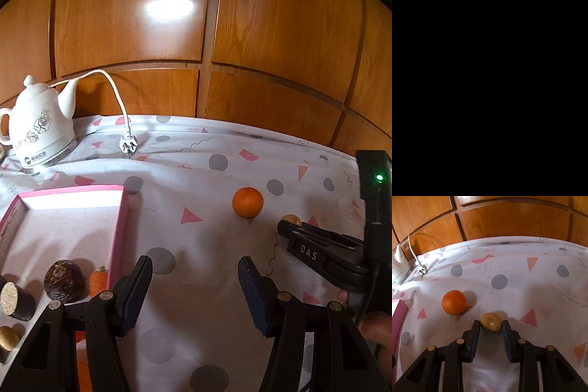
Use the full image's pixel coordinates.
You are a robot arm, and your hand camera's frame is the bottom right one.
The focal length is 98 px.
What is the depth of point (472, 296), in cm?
16.7
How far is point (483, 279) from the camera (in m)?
0.187
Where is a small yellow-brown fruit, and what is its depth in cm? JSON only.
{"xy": [491, 322], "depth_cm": 11.2}
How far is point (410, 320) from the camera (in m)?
0.149
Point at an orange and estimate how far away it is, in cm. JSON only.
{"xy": [454, 302], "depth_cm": 13.0}
